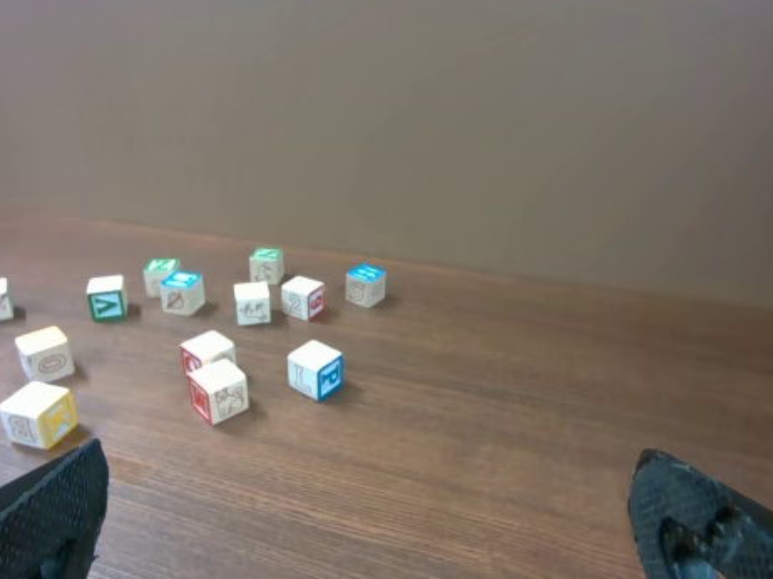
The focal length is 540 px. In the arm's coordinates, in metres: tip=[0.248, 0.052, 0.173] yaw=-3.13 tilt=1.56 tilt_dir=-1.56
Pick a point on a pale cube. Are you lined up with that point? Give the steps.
Pale cube: at (37, 410)
Going straight down, the gripper lands: below the picture
Error right in the picture ≈ -0.204 m
Error up in the picture ≈ 0.197 m
Picture right, in the arm's axes = (cos(yaw), sin(yaw)) = (cos(-3.13), sin(-3.13)) = (-1.000, -0.012)
Picture up, in the arm's axes = (-sin(yaw), cos(yaw)) = (0.012, -1.000)
Move = error right · picture right + error up · picture up = -0.204 · (-1.000, -0.012) + 0.197 · (0.012, -1.000) = (0.206, -0.195) m
Goal = tip + move = (0.248, 0.052) + (0.206, -0.195) = (0.454, -0.143) m
Length of the move = √(0.206² + (-0.195)²) = 0.284 m
Lined up (within 0.02 m)? 0.284 ≥ 0.02, so no
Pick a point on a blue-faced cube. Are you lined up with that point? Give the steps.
Blue-faced cube: at (317, 362)
Going straight down, the gripper lands: below the picture
Error right in the picture ≈ -0.034 m
Error up in the picture ≈ 0.261 m
Picture right, in the arm's axes = (cos(yaw), sin(yaw)) = (cos(-3.13), sin(-3.13)) = (-1.000, -0.012)
Picture up, in the arm's axes = (-sin(yaw), cos(yaw)) = (0.012, -1.000)
Move = error right · picture right + error up · picture up = -0.034 · (-1.000, -0.012) + 0.261 · (0.012, -1.000) = (0.037, -0.261) m
Goal = tip + move = (0.248, 0.052) + (0.037, -0.261) = (0.285, -0.209) m
Length of the move = √(0.037² + (-0.261)²) = 0.264 m
Lined up (within 0.02 m)? 0.264 ≥ 0.02, so no
